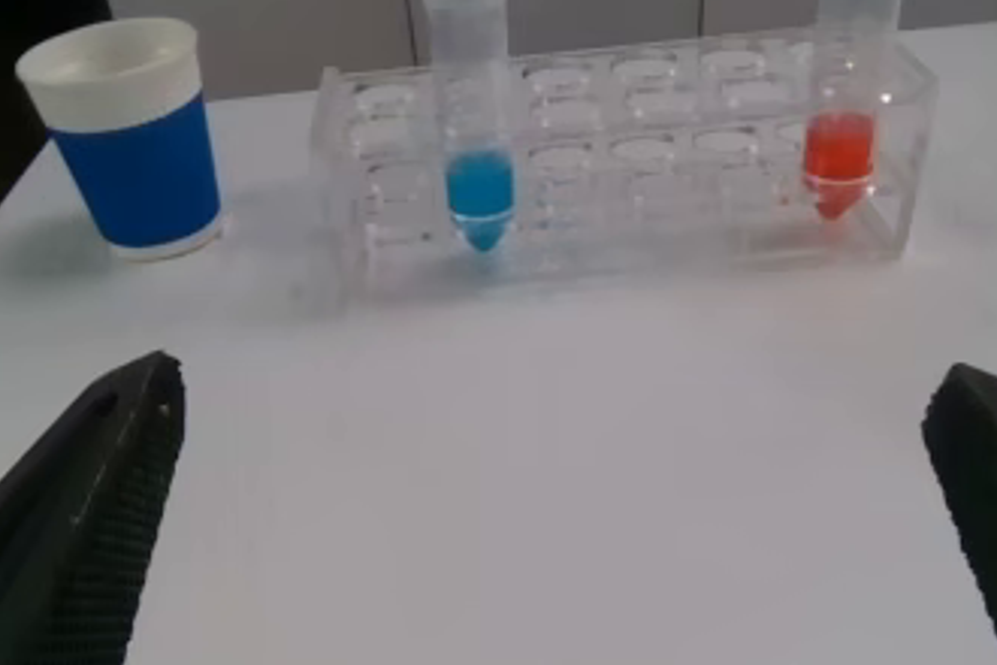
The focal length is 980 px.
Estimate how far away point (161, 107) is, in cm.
41.7
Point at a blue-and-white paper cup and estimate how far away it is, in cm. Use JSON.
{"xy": [140, 188], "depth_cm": 43.7}
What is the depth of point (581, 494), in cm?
31.8
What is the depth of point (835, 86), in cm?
37.2
